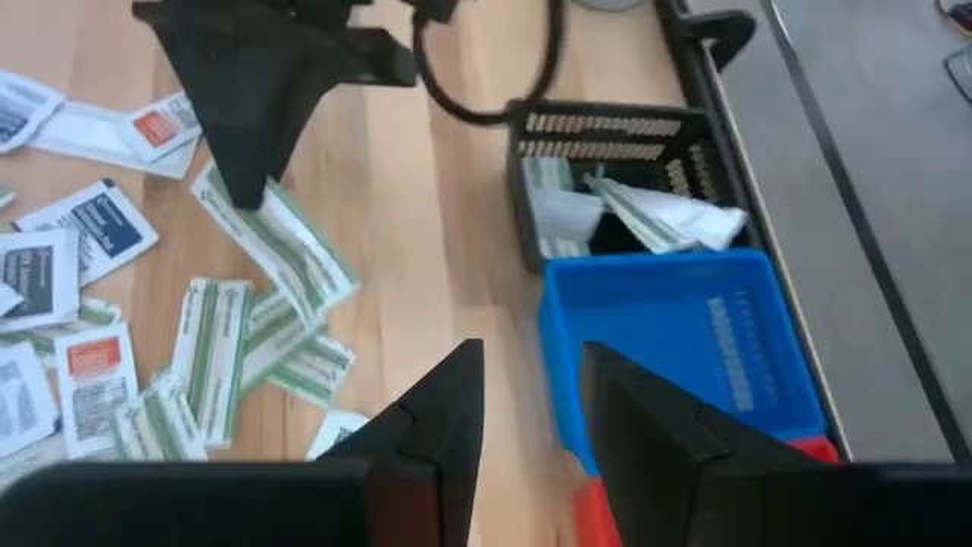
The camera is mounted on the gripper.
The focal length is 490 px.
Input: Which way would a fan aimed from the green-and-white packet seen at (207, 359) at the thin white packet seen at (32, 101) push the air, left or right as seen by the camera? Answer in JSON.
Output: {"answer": "left"}
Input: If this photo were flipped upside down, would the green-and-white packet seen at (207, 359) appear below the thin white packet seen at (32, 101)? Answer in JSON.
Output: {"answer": "no"}
